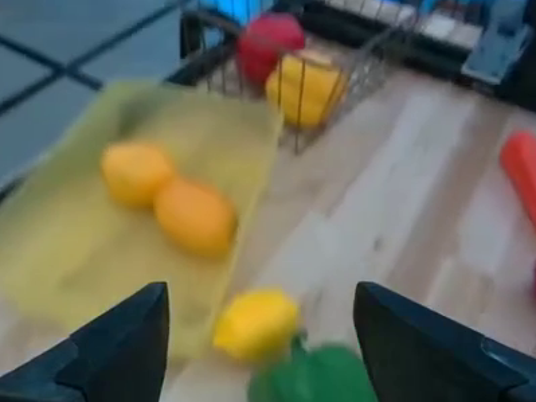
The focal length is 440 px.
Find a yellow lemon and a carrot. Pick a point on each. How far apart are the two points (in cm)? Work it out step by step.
Yellow lemon: at (258, 323), depth ~ 30.9 cm
Carrot: at (523, 157), depth ~ 45.5 cm
Difference across the image ~ 32.5 cm
Depth difference = 45.5 - 30.9 = 14.6 cm
Total distance = sqrt(difference across the image**2 + depth difference**2) = sqrt(32.5**2 + 14.6**2) = 35.6 cm
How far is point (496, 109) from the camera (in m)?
0.556
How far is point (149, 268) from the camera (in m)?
0.387
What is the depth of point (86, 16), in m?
2.493
